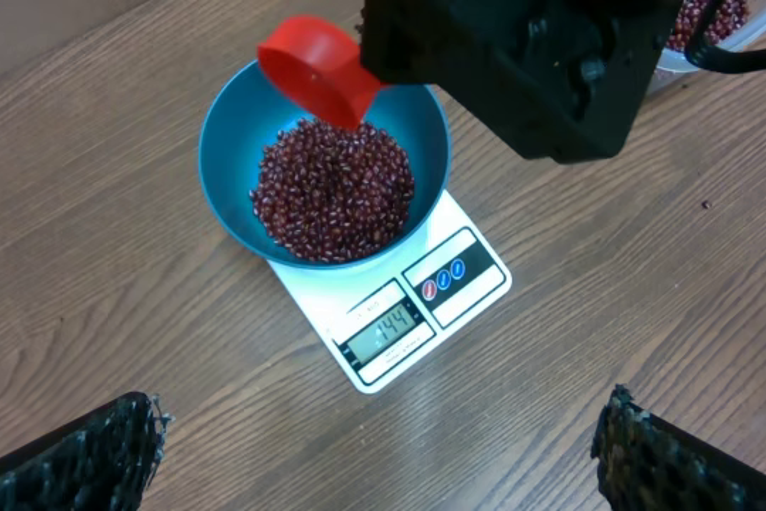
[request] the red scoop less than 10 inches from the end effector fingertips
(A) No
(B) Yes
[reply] (B) Yes
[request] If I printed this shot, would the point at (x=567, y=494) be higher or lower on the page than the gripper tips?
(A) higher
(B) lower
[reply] (B) lower
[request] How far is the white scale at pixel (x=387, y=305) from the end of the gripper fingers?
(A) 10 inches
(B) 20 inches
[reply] (A) 10 inches
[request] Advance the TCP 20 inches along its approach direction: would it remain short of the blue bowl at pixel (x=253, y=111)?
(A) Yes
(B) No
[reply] (B) No
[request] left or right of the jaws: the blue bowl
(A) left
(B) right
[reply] (A) left
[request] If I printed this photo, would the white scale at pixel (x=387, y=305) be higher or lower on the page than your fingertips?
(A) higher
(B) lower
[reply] (A) higher
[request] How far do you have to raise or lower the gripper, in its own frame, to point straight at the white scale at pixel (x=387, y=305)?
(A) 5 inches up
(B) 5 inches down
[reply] (B) 5 inches down
